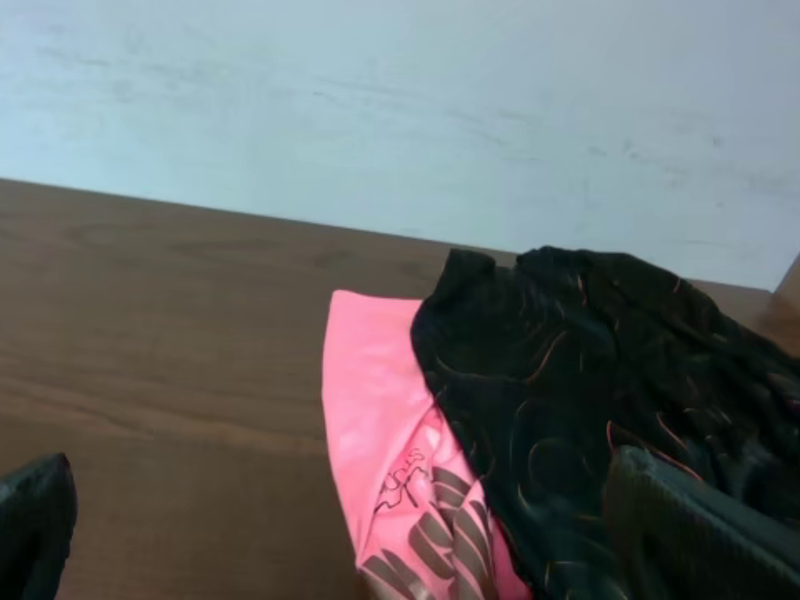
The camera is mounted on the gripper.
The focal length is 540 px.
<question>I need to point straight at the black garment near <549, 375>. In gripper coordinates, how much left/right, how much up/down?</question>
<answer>5.8 in to the right; 5.3 in down.</answer>
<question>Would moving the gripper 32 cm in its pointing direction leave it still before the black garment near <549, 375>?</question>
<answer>No.</answer>
